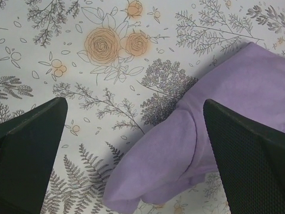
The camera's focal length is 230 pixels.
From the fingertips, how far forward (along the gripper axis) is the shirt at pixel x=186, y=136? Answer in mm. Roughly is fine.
30

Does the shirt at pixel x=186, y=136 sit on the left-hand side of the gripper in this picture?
nope

